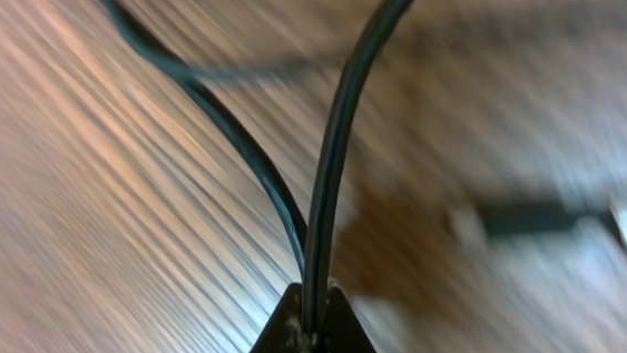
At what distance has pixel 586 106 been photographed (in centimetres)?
8.7

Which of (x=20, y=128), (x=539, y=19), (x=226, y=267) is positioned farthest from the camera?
(x=20, y=128)

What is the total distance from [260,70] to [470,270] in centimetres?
8.4

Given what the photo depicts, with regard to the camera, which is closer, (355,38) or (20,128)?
(355,38)

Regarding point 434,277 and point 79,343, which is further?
point 79,343

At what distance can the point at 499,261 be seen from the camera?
9.6cm

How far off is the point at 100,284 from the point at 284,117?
0.319 ft

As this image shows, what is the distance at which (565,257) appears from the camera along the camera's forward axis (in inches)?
3.60

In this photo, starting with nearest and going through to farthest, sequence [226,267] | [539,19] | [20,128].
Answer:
[539,19] → [226,267] → [20,128]

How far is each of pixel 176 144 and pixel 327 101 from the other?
0.176 feet

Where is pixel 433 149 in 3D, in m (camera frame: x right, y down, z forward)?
(0.033, -0.007, 0.098)

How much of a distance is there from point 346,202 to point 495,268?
0.04m

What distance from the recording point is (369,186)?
10.4cm

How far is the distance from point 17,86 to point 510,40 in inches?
6.76

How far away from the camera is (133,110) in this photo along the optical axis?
0.12 metres

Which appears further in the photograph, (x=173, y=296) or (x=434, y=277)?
(x=173, y=296)

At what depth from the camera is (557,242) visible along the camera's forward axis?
9.2cm

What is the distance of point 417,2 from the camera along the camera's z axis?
96mm

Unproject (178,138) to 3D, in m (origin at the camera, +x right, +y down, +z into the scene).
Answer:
(-0.045, -0.013, 0.121)

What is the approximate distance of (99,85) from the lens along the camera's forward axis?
12.8 centimetres

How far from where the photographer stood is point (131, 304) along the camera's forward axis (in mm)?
134

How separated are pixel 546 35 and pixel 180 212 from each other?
0.390 feet

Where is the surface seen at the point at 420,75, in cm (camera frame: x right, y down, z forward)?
(2.9, -2.7, 9.7)
